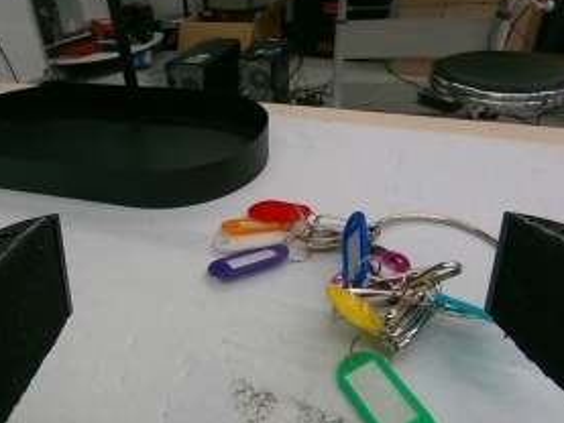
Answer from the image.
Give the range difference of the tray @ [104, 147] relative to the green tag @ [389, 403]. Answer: By about 18.9 centimeters.
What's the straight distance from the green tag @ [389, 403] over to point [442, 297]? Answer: About 5.5 centimeters.
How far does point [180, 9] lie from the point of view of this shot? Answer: Approximately 330.5 centimeters.
